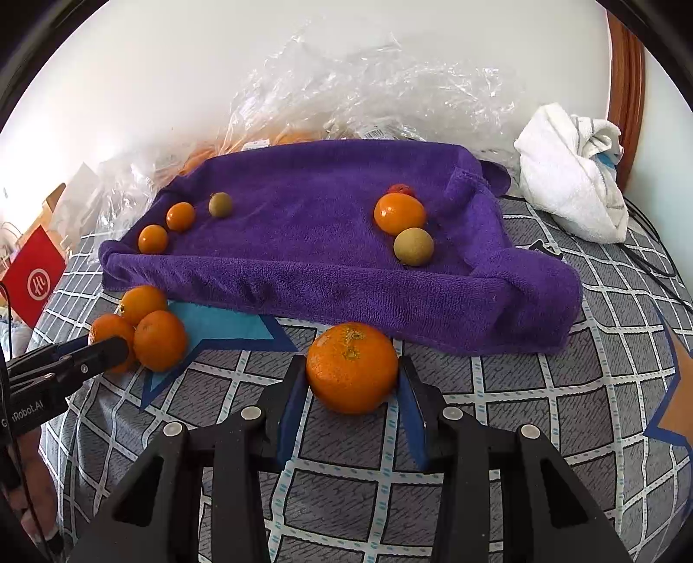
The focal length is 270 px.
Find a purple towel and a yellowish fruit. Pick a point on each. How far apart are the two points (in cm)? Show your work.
Purple towel: pixel (299, 249), depth ≈ 19.1 cm
Yellowish fruit: pixel (412, 243), depth ≈ 15.9 cm
Gap in the image plane ≈ 7.6 cm
Depth gap = 19.1 − 15.9 = 3.2 cm
Straight-line distance = √(gap in the image plane² + depth gap²) = √(7.6² + 3.2²) = 8.2 cm
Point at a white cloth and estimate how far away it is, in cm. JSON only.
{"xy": [559, 174], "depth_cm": 16.6}
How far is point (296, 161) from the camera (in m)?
0.282
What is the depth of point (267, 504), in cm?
8.8
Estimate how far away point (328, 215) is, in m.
0.217
